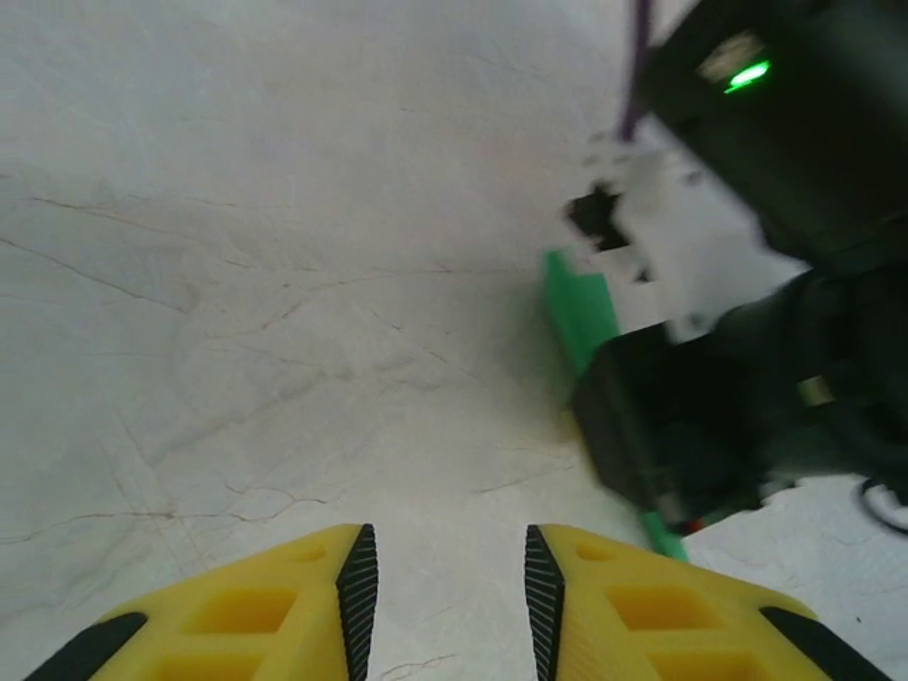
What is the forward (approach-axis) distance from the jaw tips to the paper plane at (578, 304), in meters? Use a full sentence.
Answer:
Only counting the approach direction, the paper plane at (578, 304) is forward of the fingertip plane by 0.184 meters.
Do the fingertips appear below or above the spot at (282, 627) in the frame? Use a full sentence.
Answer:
The fingertips appear above the spot at (282, 627) in the frame.
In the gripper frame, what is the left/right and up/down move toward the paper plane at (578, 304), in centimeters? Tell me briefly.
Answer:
You'd move 6.4 centimeters right and 3.0 centimeters down.
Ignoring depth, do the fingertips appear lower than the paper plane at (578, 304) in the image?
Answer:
Yes.
